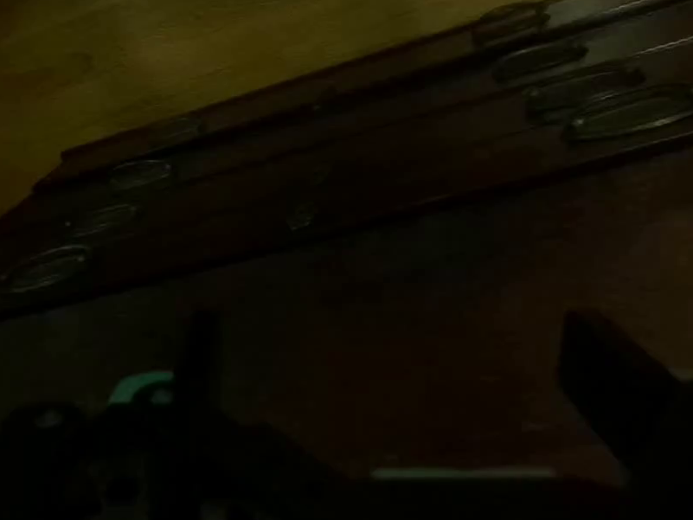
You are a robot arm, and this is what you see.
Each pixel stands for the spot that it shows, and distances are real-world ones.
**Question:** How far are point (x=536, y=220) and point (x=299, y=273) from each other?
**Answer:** 6.4 inches.

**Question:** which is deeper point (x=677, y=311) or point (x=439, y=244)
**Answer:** Point (x=439, y=244).

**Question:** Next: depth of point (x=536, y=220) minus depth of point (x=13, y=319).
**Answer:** -2.6 inches.

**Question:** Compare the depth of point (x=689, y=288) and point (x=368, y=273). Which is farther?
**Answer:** Point (x=368, y=273).

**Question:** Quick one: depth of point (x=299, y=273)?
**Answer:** 17.8 inches.

